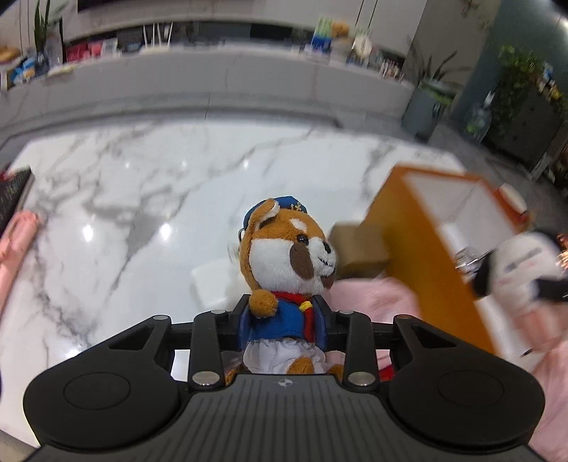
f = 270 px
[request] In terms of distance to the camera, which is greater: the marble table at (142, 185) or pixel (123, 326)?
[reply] the marble table at (142, 185)
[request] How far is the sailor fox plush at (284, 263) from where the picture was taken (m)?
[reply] around 0.146 metres
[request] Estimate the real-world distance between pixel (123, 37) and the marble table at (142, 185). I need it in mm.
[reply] around 1654 millimetres
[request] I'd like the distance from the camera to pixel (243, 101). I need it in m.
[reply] around 1.454 metres
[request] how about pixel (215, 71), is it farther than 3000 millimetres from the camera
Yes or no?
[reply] no
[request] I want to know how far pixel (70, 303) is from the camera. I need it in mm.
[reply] around 230 millimetres
